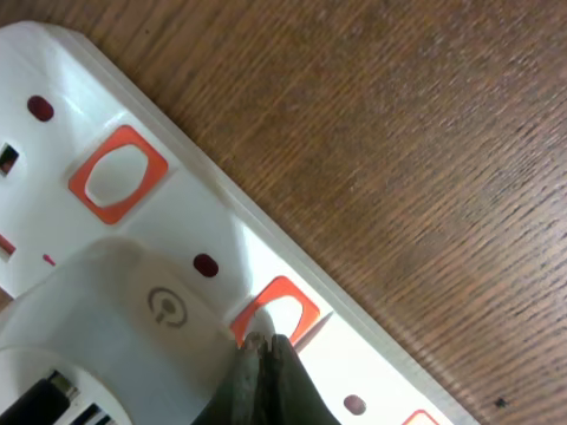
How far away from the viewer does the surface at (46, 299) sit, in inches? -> Around 3.0 in
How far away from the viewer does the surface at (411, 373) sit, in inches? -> Around 4.5 in
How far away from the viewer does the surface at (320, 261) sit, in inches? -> Around 4.8 in
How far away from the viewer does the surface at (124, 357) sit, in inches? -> Around 2.8 in
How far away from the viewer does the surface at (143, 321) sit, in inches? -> Around 3.0 in
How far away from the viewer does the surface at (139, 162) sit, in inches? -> Around 3.7 in
